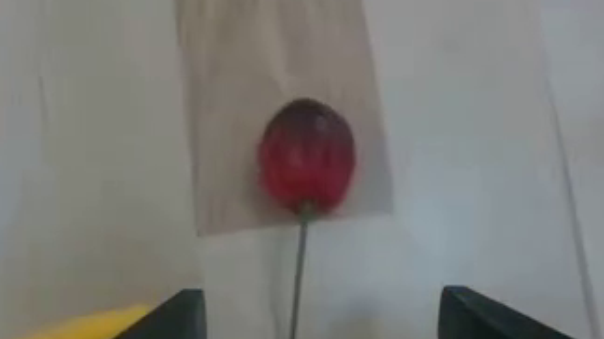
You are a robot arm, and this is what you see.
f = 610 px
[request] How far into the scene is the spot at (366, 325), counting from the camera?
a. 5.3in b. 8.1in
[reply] a. 5.3in
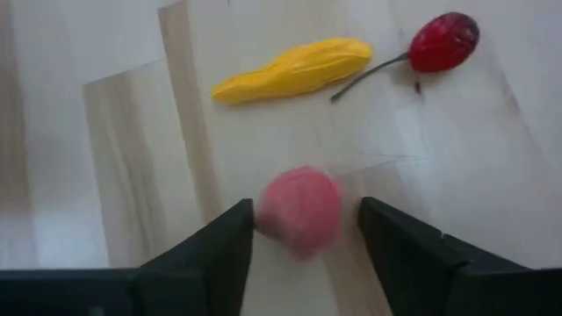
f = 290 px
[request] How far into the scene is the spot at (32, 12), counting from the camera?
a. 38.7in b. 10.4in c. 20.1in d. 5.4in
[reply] d. 5.4in
